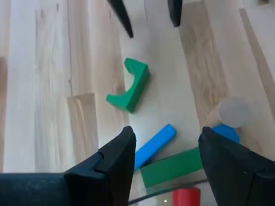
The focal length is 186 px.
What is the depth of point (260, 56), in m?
0.245
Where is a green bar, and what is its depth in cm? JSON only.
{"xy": [171, 167], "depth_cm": 20.7}
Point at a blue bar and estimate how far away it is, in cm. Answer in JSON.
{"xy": [153, 145], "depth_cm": 20.7}
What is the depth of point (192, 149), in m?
0.211
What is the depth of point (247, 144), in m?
0.220
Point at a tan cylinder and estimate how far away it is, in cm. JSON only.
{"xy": [233, 111], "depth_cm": 17.3}
